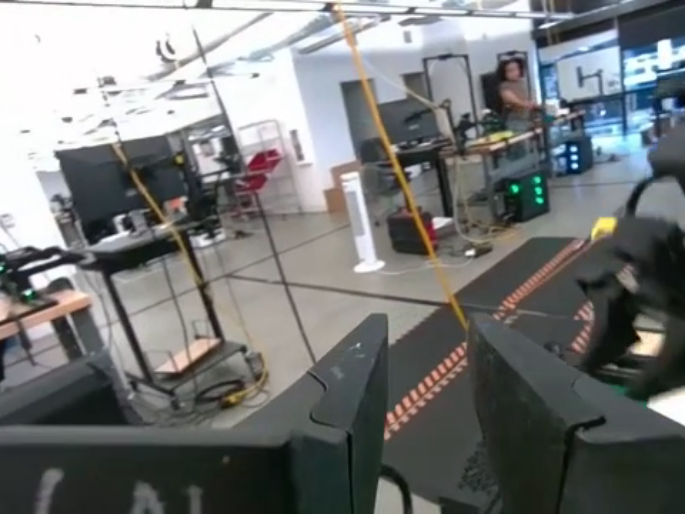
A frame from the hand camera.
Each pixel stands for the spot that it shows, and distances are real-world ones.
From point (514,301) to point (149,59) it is 4.79 meters.
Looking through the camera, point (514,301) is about 2.87 meters away.
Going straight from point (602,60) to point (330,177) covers 3.71 meters.
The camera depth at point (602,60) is 4.94 meters.
